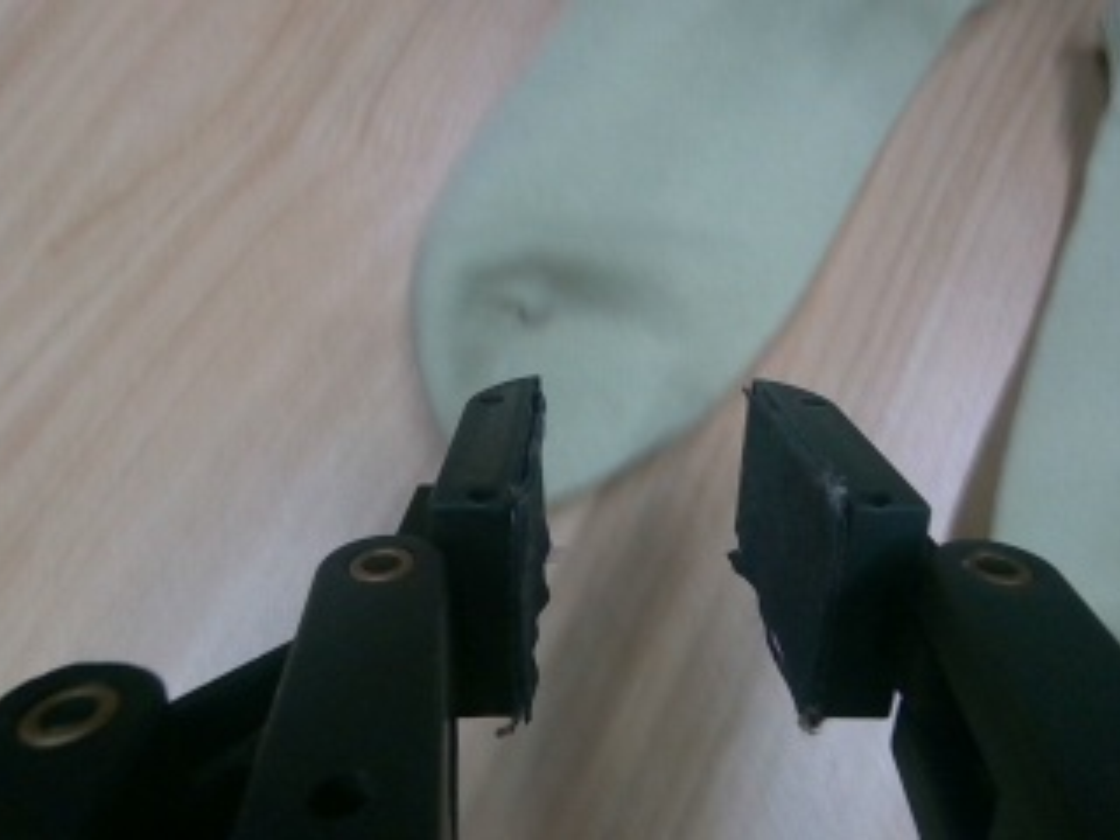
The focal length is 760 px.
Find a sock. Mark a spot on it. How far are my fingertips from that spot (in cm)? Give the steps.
Where the fingertips would meet: pixel (639, 471), depth ≈ 11.4 cm
Sock: pixel (663, 166), depth ≈ 16.2 cm
Forward = object depth - fingertip depth = 16.2 - 11.4 = 4.8 cm
Right of the fingertips ≈ 0.9 cm
Down from the fingertips ≈ -6.2 cm
Total distance = sqrt(forward^2 + right^2 + down^2) = sqrt(4.8^2 + 0.9^2 + (-6.2)^2) = 7.9 cm
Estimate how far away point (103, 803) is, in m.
0.050
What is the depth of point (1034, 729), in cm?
5.3
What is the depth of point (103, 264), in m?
0.162
